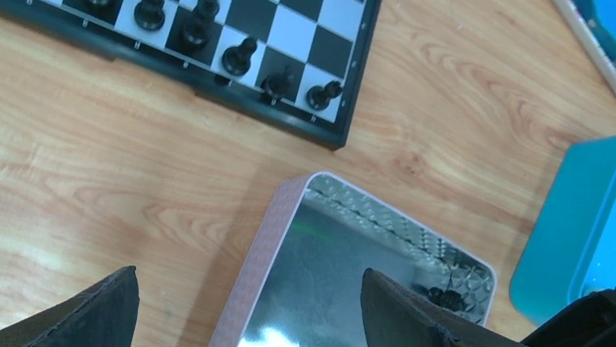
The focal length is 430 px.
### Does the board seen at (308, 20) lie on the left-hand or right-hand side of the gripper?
right

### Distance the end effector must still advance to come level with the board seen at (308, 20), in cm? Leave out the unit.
22.5

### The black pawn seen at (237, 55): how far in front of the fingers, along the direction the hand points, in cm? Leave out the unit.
17.9

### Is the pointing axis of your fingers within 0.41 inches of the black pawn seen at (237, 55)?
no

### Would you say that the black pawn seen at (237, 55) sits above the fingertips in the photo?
yes

